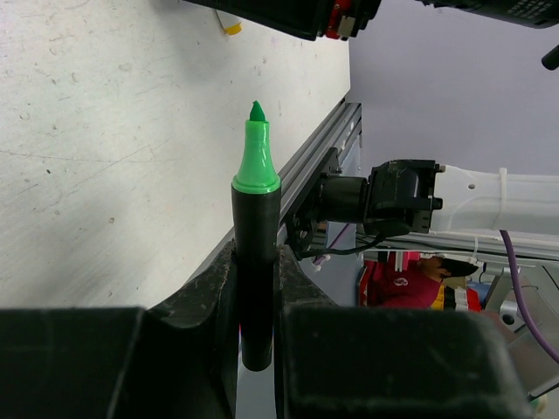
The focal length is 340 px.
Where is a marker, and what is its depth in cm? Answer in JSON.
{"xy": [257, 228], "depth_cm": 11.3}
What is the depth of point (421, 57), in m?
0.579
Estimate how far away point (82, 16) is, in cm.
14.7
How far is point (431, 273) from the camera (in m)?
1.827
